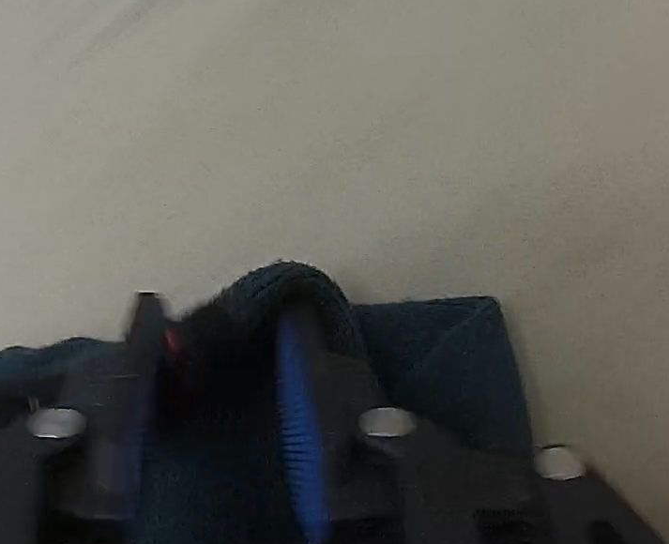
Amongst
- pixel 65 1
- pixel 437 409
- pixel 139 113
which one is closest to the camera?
pixel 437 409

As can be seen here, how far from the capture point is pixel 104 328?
18.0 cm

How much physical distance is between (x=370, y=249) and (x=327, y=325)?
36 mm

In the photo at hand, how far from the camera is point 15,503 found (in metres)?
0.062

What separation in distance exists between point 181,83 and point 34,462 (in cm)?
16.3

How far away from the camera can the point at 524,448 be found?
11.2cm

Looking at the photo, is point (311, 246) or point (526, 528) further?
point (311, 246)

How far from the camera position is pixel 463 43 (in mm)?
150

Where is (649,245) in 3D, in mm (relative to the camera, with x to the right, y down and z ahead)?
(70, -3, 116)

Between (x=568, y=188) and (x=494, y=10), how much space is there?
5.7 centimetres

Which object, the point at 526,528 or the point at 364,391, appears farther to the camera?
the point at 364,391

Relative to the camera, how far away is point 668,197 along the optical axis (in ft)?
0.380

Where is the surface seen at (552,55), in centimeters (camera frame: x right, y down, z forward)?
(5.8, -5.2, 13.7)

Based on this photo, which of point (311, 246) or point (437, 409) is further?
point (311, 246)

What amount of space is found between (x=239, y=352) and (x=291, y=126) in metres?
0.076

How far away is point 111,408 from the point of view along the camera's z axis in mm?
84

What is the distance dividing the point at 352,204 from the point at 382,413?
0.076m

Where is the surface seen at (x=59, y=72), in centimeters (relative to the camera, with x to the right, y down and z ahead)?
(-13.1, -9.4, 24.6)

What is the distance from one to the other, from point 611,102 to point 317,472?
0.107 metres

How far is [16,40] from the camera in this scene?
285 mm

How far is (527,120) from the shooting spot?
0.136m

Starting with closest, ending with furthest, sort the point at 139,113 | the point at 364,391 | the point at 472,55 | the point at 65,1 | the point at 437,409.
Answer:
the point at 364,391, the point at 437,409, the point at 472,55, the point at 139,113, the point at 65,1

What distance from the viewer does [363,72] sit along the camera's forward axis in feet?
0.535
